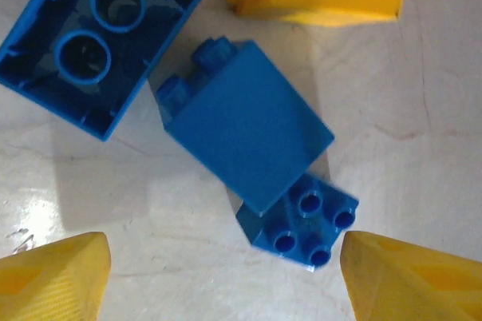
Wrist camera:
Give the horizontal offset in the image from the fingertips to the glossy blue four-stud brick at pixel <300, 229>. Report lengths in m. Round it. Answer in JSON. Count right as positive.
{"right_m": 0.03}
